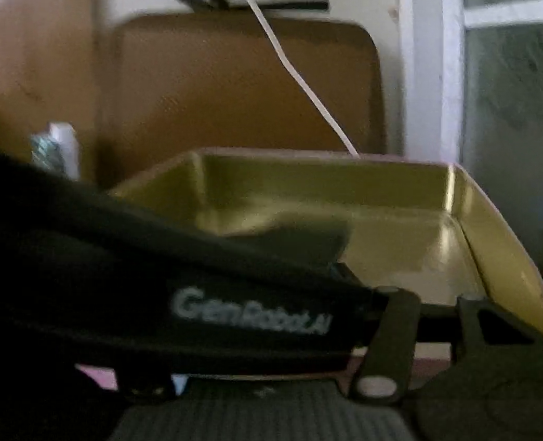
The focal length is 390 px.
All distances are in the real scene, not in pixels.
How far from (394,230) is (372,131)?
155 mm

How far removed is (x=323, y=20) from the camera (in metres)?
0.45

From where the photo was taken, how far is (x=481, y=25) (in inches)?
13.94

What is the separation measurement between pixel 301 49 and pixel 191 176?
0.660ft

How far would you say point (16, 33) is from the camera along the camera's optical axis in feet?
1.28

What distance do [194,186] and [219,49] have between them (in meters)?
0.17

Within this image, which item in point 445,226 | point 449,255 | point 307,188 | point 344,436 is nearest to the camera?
point 344,436

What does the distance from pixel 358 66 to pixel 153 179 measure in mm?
285

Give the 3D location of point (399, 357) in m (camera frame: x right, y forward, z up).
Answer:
(0.024, 0.067, -0.026)

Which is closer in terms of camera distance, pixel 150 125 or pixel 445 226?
pixel 445 226

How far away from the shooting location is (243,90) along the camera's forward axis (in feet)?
1.45

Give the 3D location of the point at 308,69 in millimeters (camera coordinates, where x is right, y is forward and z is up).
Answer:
(46, 439, 181)

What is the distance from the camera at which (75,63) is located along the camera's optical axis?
423mm

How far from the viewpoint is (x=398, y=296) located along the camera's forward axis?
0.09m

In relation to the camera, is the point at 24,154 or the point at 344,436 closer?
the point at 344,436

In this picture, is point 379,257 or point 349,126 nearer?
point 379,257

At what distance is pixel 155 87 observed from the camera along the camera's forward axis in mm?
436

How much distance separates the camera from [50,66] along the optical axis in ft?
1.37

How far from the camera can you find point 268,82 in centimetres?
44.1

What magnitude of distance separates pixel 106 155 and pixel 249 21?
249 millimetres

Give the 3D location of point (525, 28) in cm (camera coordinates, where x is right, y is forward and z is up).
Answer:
(25.4, 28.6, 18.2)

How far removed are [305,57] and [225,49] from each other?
0.10 m

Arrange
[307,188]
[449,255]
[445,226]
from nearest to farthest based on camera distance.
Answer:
[449,255] < [445,226] < [307,188]
